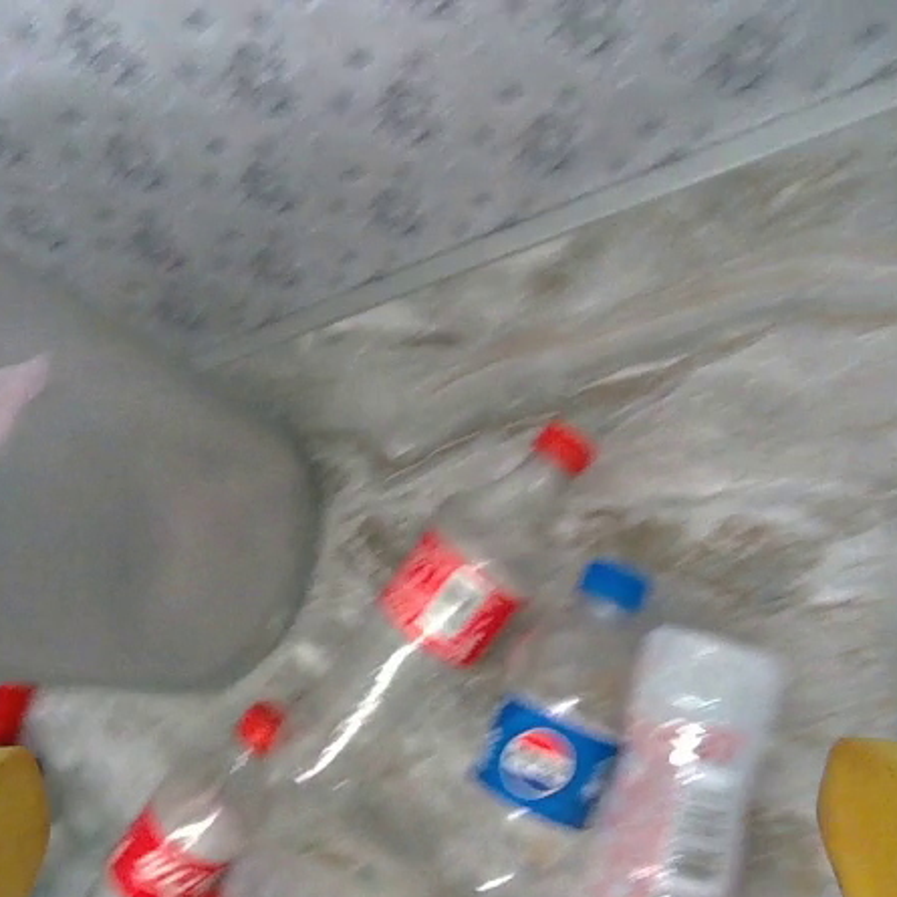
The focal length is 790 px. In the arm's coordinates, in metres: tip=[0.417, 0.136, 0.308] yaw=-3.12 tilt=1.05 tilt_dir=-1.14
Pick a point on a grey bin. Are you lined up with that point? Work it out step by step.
Grey bin: at (81, 504)
Where the gripper would land if lowered vertically: (856, 846)
Gap right in the image ~ -0.274 m
Gap up in the image ~ 0.155 m
Image right, in the arm's axes = (cos(yaw), sin(yaw)) = (cos(-3.12), sin(-3.12)) = (-1.000, -0.022)
Image up, in the arm's axes = (-sin(yaw), cos(yaw)) = (0.022, -1.000)
Move = gap right * image right + gap up * image up = -0.274 * (-1.000, -0.022) + 0.155 * (0.022, -1.000) = (0.277, -0.149) m
Target = tip + move = (0.417, 0.136) + (0.277, -0.149) = (0.694, -0.013) m
Distance to move = sqrt(0.277**2 + (-0.149)**2) = 0.315 m
Lined up (within 0.02 m)? 0.315 >= 0.02, so no
